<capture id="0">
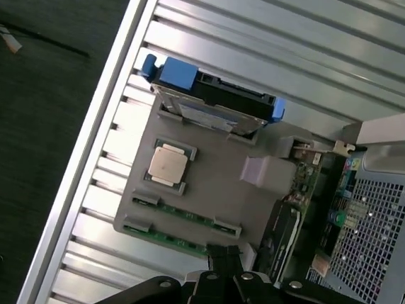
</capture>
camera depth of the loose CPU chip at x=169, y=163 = 35.7 cm.
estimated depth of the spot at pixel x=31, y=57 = 124.1 cm.
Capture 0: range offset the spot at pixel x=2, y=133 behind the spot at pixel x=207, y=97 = 100.3 cm.
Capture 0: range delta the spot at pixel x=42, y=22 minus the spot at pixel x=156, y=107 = 87.7 cm.
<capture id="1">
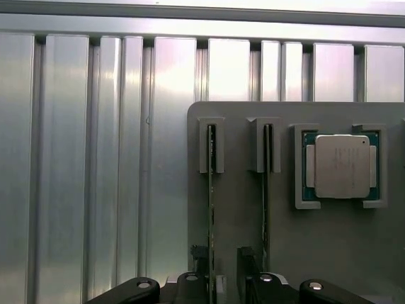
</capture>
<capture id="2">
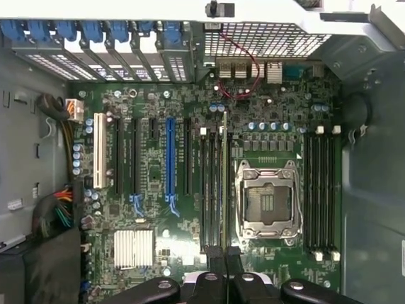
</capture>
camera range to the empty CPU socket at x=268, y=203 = 33.0 cm.
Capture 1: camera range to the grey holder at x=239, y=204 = 19.7 cm.
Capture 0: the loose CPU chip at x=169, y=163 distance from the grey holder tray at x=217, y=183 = 6.9 cm.
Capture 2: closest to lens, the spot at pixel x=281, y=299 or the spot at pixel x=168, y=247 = The spot at pixel x=281, y=299.
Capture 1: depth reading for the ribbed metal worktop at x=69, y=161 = 20.4 cm.
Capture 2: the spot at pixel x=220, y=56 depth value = 29.8 cm.
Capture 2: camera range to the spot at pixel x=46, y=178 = 29.1 cm.
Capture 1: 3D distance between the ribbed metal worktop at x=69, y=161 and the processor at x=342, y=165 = 19.2 cm.
